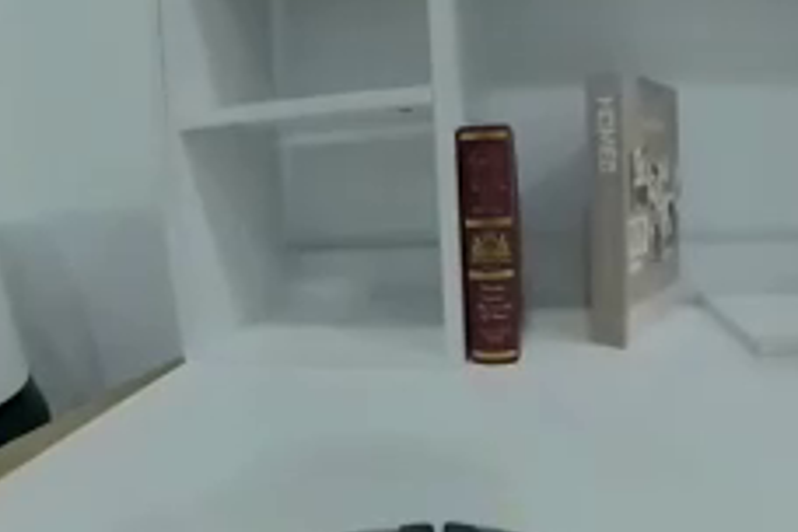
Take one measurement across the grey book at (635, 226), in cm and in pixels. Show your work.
Real size ≈ 26.3 cm
Opposite edges: (635, 78), (635, 330)
Apparent size = 330 − 78 = 252 px
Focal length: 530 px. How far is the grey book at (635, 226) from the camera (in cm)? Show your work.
Depth = focal length × real size / apparent size = 530 × 26.3 / 252 = 55.3 cm
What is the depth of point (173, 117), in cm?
49.2
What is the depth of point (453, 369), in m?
0.502
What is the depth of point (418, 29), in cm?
67.6
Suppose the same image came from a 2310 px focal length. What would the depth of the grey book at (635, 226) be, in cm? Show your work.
Depth = focal length × real size / apparent size = 2310 × 26.3 / 252 = 241.1 cm
